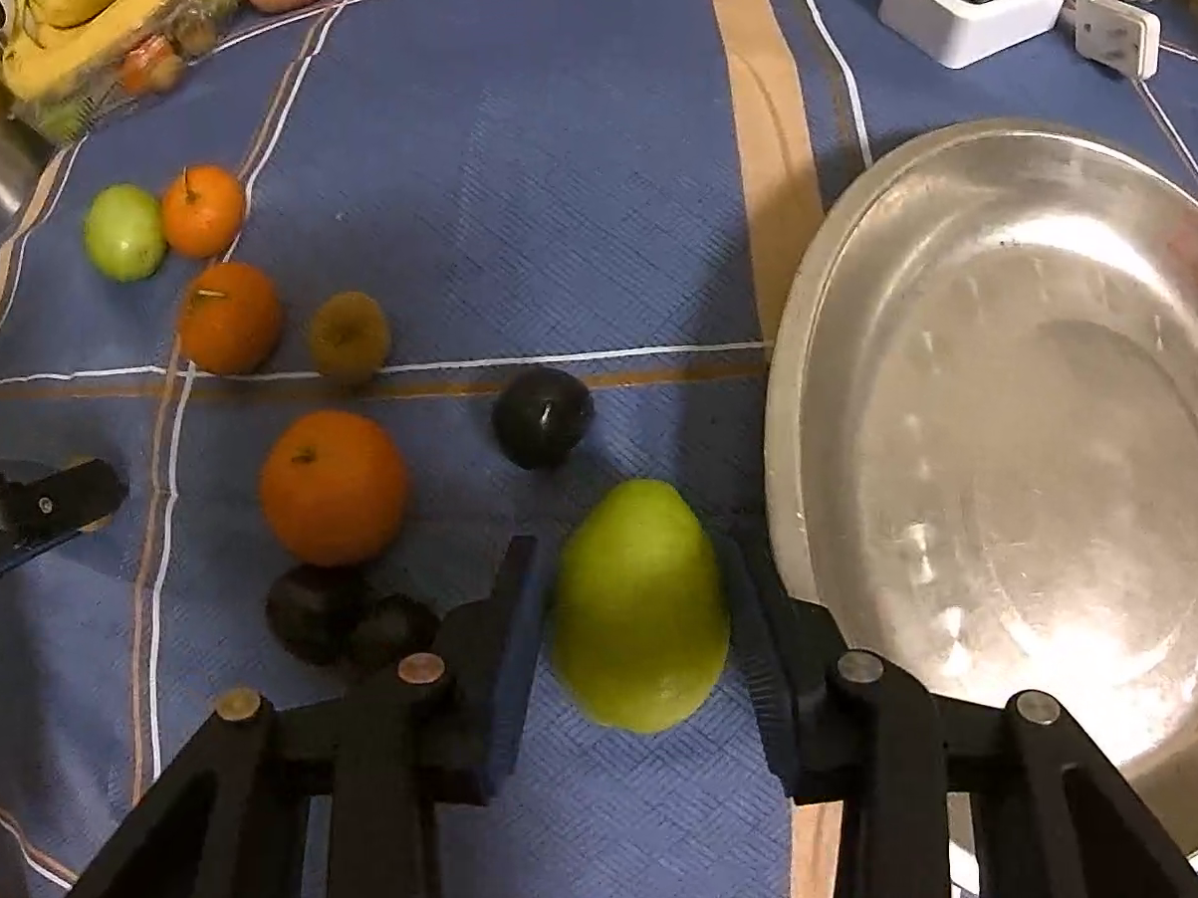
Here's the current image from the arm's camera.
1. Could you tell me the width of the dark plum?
2.3 centimeters
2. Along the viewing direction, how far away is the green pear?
11.0 centimeters
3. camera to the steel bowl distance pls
14.8 centimeters
